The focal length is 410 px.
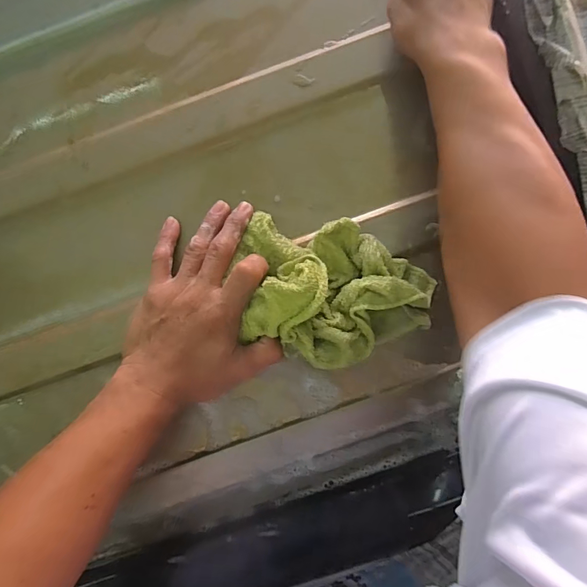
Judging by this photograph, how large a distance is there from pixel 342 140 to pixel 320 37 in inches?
4.00

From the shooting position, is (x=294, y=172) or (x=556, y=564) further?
(x=294, y=172)

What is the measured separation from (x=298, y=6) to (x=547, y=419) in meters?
0.391

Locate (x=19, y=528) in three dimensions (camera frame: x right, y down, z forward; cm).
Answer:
(-17.3, 14.8, 25.6)

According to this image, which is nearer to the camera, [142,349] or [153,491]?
[142,349]

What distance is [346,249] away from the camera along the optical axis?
1.123 feet

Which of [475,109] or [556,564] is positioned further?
[475,109]

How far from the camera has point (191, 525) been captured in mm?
384

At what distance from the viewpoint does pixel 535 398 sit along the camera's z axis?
0.654 ft

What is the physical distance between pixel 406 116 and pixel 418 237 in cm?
10.7

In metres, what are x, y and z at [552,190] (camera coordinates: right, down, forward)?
(0.159, -0.063, 0.248)

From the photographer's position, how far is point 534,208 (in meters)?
0.249

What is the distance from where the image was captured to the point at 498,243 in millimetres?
258

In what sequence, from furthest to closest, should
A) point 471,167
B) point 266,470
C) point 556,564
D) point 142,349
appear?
point 266,470
point 142,349
point 471,167
point 556,564

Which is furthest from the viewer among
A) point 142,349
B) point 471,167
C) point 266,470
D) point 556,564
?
point 266,470

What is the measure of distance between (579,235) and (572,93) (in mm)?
188

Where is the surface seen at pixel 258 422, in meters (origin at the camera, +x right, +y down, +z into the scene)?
(-0.031, 0.116, 0.367)

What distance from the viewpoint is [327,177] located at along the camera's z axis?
36.6 centimetres

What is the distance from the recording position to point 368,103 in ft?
1.183

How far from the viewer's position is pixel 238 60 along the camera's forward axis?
0.382 m

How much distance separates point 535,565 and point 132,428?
26.4 cm

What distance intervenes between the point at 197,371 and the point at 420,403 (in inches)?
7.60

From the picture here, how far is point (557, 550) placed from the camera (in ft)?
0.539
